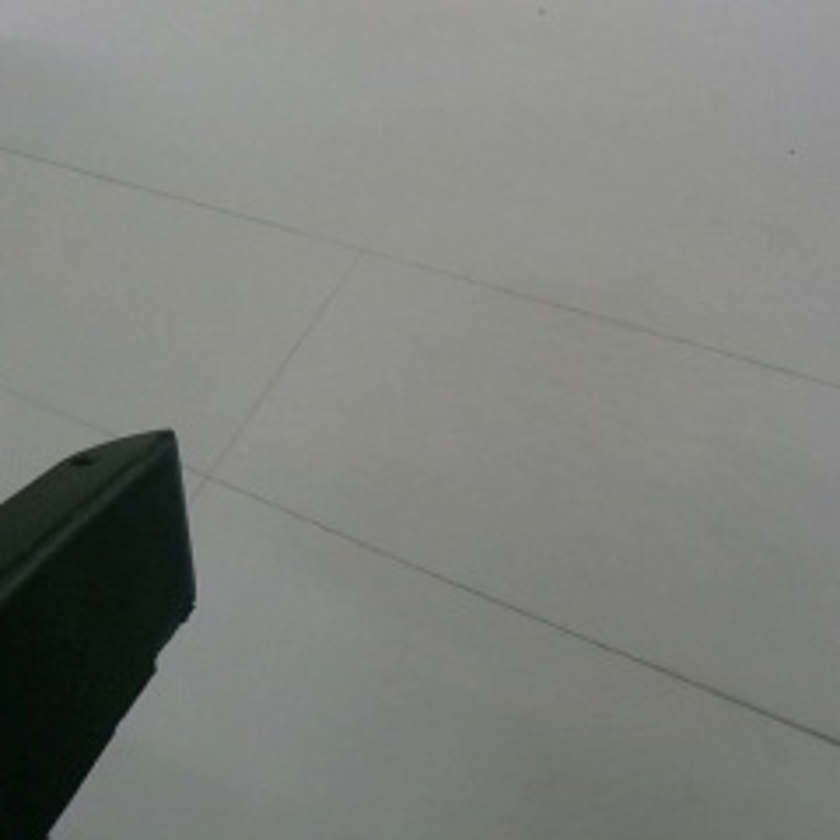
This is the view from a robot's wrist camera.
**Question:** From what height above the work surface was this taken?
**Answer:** 19.1 centimetres.

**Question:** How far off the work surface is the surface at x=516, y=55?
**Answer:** 0.0 centimetres.

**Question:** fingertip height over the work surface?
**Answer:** 9.0 centimetres.

